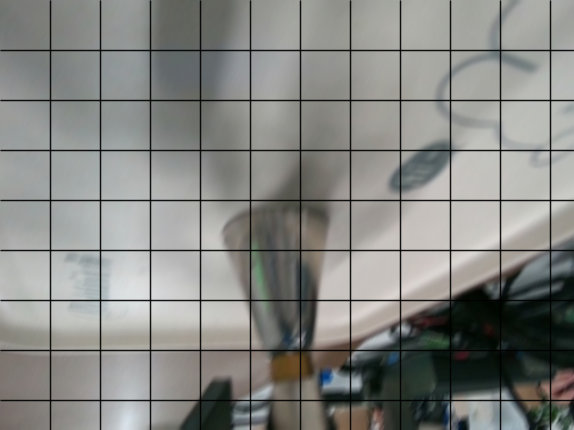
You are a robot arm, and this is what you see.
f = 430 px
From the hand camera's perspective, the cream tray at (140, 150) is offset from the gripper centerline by ninety-four millimetres up.
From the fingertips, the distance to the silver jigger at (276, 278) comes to fifty-seven millimetres.
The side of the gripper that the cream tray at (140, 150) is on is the left.
